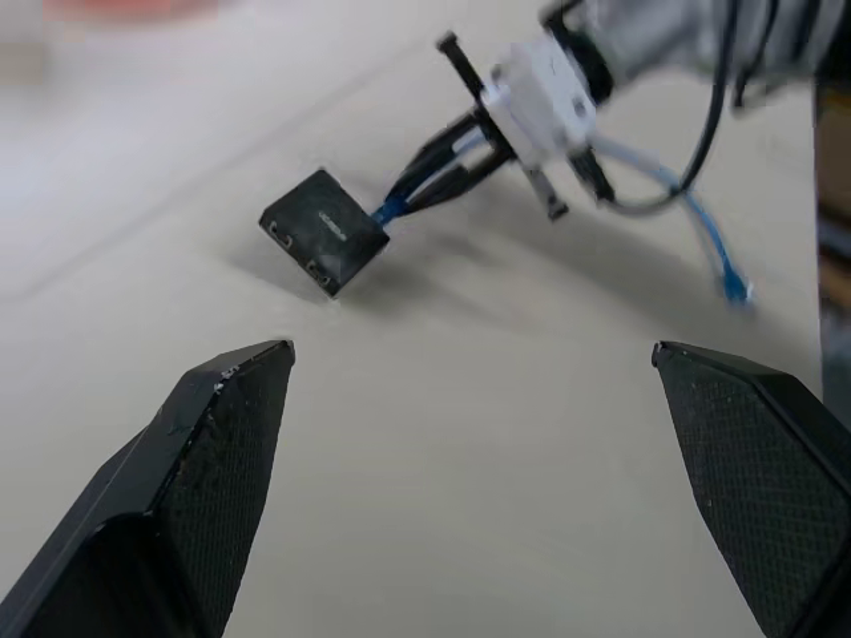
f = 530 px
**Question:** Measure the width of the small black box from the image.
1) 2.2 inches 2) 1.2 inches 3) 0.6 inches 4) 4.1 inches
**Answer:** 1

**Question:** distance from camera to the small black box?
1) 17.4 inches 2) 10.7 inches 3) 4.1 inches 4) 6.6 inches
**Answer:** 2

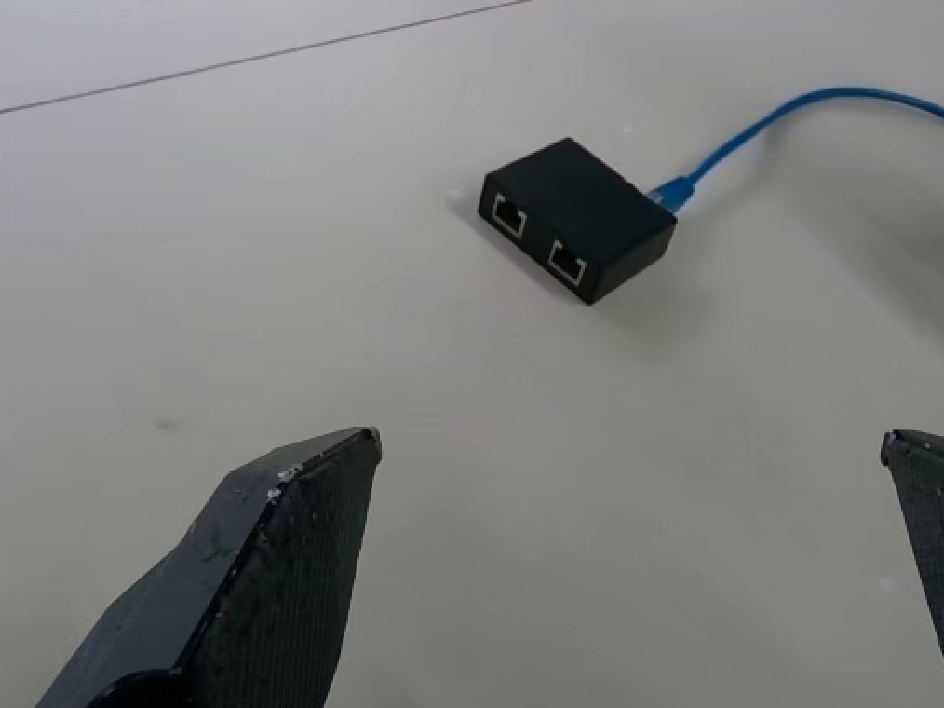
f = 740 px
**Question:** distance from camera to the small black box at 557,202?
1) 16.3 inches 2) 9.1 inches
**Answer:** 2

